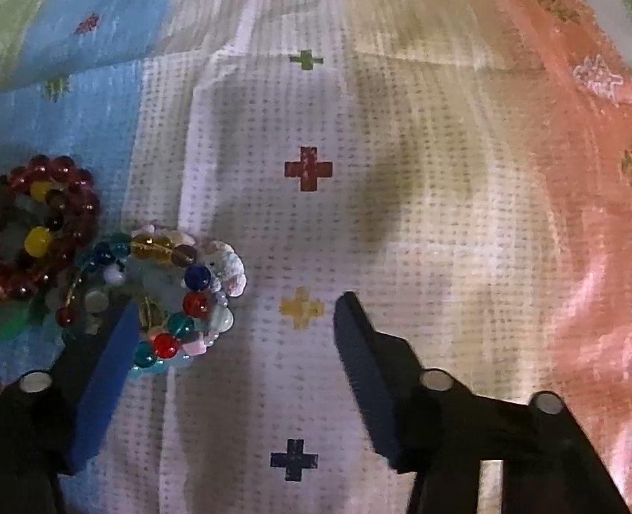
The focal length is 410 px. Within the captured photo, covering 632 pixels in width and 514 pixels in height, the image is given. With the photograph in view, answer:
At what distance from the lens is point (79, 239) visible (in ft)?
0.499

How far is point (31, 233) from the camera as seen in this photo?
14.5 centimetres

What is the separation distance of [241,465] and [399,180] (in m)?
0.127

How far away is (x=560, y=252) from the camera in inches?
6.25

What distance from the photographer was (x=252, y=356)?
145 mm

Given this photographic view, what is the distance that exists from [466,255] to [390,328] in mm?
43

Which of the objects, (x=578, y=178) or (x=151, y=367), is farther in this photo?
(x=578, y=178)

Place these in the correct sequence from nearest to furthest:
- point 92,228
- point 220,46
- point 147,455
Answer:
point 147,455
point 92,228
point 220,46

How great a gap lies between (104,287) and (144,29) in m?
0.150

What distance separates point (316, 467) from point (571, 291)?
0.423 feet

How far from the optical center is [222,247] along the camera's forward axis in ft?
0.501

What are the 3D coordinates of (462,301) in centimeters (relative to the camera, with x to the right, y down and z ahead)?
(5.9, 1.9, 15.3)

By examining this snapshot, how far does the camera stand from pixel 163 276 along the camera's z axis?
15.0 centimetres

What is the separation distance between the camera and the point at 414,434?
0.073 m

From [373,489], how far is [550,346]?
91mm

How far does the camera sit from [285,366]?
144mm

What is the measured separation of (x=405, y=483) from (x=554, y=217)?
4.99 inches

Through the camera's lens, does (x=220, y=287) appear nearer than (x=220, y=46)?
Yes

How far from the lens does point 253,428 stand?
5.43 inches

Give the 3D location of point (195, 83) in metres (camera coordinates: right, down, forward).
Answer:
(-0.056, -0.083, 0.175)

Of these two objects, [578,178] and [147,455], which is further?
[578,178]

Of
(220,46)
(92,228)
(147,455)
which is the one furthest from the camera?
(220,46)

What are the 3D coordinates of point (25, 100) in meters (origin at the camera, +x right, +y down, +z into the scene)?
(-0.170, -0.090, 0.179)
